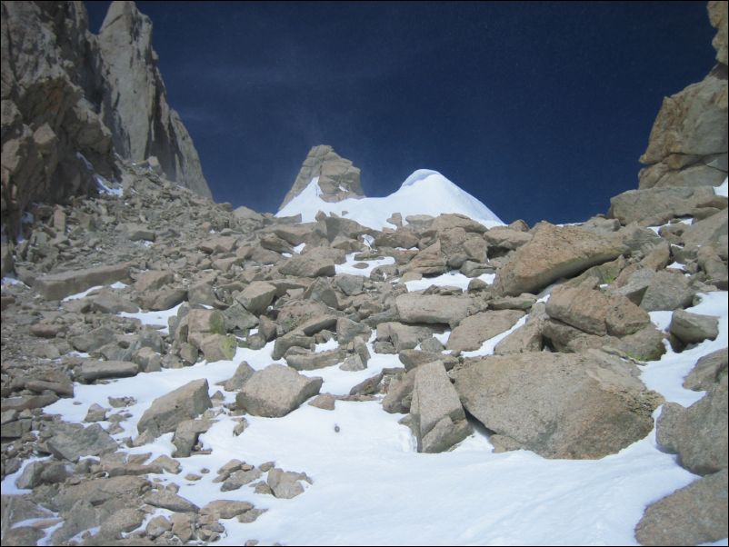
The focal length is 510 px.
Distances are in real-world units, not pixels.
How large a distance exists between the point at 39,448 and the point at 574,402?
20.1 feet

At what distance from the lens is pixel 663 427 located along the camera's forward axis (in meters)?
5.05

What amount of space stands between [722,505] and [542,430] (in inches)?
93.1

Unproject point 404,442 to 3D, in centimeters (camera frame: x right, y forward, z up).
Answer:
(55, 695, -230)

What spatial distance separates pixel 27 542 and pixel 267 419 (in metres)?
4.27

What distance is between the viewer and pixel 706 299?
6793mm

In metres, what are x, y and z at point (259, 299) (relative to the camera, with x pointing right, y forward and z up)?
(-2.48, 12.02, -0.61)

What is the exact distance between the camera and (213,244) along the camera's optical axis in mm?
17734

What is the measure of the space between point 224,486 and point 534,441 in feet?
11.9

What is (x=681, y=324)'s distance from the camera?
6.30 meters

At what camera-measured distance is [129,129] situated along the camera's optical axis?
35.1 m

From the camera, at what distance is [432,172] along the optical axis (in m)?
31.4

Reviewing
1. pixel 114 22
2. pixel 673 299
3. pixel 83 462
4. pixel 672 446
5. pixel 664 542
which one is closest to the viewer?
pixel 664 542

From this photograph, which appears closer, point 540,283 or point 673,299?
point 673,299

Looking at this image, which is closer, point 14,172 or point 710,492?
point 710,492

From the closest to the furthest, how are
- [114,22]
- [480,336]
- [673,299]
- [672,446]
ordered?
[672,446] < [673,299] < [480,336] < [114,22]

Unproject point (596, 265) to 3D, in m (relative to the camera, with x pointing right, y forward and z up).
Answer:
(4.48, 9.80, 0.15)

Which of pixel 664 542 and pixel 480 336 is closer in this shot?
pixel 664 542

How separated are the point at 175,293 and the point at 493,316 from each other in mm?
7969

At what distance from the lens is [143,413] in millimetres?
7582

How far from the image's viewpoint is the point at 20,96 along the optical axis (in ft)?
38.1

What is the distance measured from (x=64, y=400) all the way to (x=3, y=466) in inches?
163

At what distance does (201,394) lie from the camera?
25.7ft
